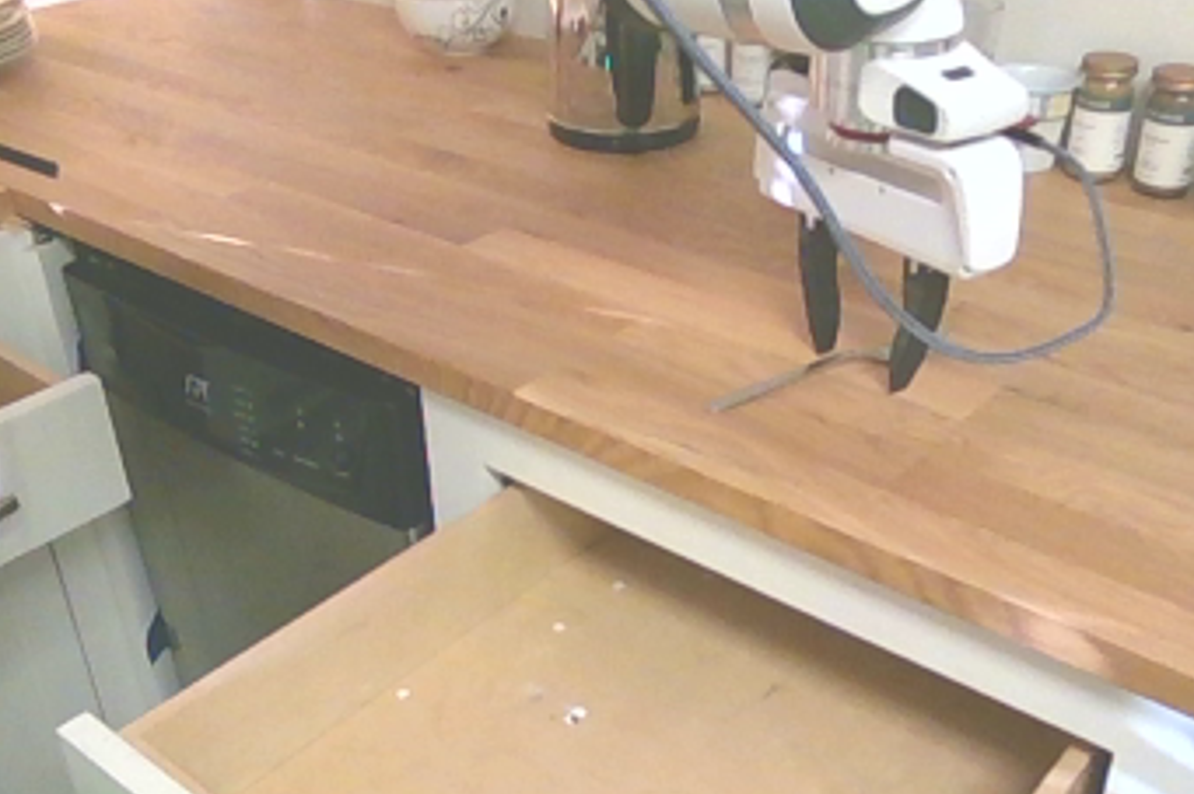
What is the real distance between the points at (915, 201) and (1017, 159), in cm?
6.0
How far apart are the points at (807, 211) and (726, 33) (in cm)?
18.9
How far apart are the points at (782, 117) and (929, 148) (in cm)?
13.9
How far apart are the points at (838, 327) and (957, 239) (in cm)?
16.4
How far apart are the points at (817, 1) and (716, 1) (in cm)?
5.9
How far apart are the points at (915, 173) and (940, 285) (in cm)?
7.2
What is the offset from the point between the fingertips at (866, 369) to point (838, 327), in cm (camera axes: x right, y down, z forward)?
-1.5, -3.0, 2.3
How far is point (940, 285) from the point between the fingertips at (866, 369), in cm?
9.7
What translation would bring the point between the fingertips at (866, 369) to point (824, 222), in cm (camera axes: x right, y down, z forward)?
-3.1, -9.2, -2.3
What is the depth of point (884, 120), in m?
0.762
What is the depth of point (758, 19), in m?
0.688
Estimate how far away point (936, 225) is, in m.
0.776
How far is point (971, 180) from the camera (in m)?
0.740
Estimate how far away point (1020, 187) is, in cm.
76.0
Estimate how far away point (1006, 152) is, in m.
0.753
